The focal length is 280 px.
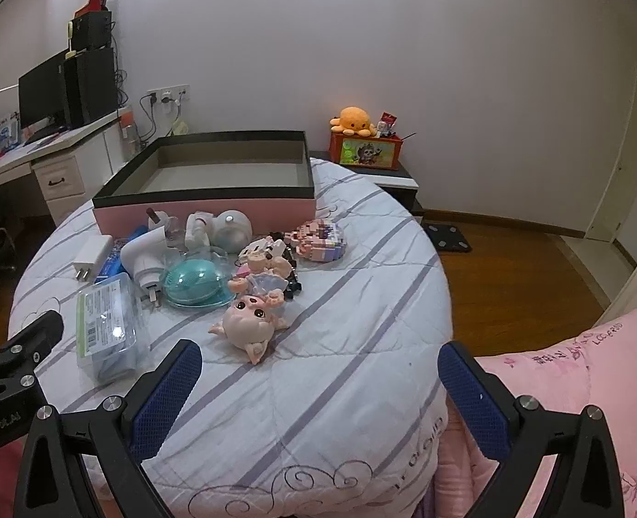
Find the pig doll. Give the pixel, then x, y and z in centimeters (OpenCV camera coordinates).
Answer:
(252,323), at (-4.7, 4.5, 19.4)

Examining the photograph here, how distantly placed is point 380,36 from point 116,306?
1482mm

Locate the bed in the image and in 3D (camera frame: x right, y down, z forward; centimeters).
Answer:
(346, 362), at (2.1, 7.7, 20.1)

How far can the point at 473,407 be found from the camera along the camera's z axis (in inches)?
2.95

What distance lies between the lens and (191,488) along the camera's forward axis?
11.8 cm

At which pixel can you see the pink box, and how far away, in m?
[281,215], 0.304 m

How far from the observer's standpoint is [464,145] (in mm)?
1439

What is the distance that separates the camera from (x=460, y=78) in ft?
3.85

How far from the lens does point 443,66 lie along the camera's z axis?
1.13 m

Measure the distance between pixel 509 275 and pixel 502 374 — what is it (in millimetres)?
1336

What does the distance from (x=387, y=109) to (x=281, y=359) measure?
144.5cm

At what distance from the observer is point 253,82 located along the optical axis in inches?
45.57

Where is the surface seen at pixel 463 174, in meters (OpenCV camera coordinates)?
(0.909, -0.531, 1.564)

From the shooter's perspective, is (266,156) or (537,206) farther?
(537,206)

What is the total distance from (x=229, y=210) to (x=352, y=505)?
0.935ft

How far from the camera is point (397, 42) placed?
105.9 cm

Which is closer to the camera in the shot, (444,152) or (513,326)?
(513,326)

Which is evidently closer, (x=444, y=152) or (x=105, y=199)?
(x=105, y=199)

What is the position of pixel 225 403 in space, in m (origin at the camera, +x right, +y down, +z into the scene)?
(-0.063, 0.098, 0.168)

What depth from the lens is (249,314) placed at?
0.646 ft
